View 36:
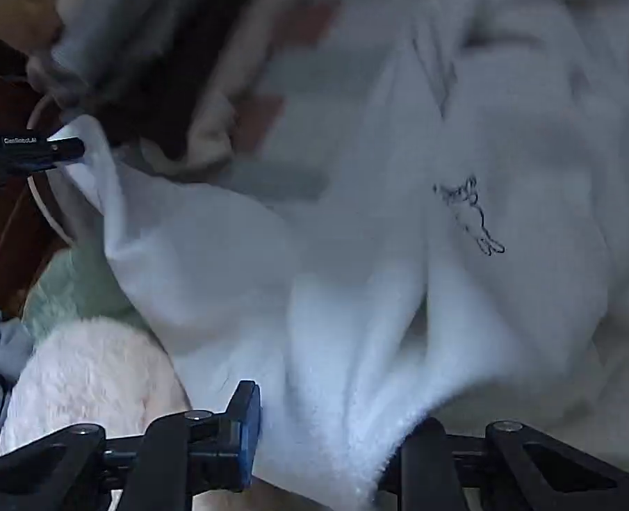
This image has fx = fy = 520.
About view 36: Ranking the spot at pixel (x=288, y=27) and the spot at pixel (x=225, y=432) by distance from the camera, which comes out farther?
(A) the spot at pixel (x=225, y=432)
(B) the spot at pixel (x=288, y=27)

(B) the spot at pixel (x=288, y=27)

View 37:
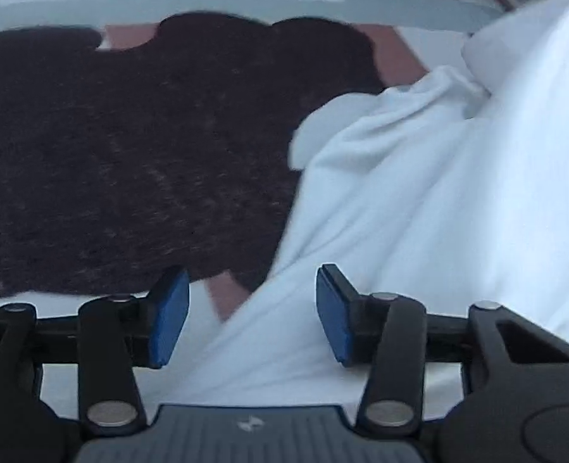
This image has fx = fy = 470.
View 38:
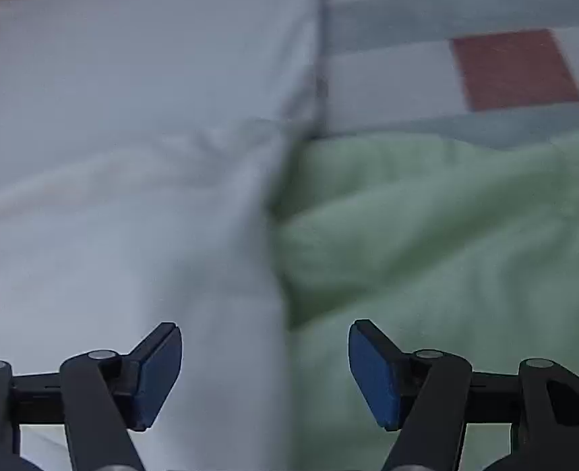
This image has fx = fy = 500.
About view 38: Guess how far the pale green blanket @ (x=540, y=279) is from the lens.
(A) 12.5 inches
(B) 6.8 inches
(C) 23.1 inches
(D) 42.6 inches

(B) 6.8 inches

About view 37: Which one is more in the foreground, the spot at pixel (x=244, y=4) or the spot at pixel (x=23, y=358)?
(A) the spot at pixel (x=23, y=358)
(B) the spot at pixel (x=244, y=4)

(A) the spot at pixel (x=23, y=358)

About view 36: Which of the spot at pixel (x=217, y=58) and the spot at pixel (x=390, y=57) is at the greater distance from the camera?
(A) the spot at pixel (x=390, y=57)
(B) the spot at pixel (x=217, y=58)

(B) the spot at pixel (x=217, y=58)

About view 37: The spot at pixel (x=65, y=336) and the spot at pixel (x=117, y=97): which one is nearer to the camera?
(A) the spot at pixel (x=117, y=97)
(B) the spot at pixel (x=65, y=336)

(B) the spot at pixel (x=65, y=336)

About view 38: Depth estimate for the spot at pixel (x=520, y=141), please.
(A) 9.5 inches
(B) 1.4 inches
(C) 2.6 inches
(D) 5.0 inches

(A) 9.5 inches

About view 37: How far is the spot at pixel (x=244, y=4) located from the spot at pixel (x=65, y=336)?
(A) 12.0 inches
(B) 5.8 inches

(A) 12.0 inches

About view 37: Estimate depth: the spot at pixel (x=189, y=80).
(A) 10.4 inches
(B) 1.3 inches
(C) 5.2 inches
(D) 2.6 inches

(A) 10.4 inches

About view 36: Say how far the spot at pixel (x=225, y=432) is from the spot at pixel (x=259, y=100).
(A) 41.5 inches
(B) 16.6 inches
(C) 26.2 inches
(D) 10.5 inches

(B) 16.6 inches

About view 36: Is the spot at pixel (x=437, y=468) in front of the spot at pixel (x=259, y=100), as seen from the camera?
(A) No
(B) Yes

(B) Yes

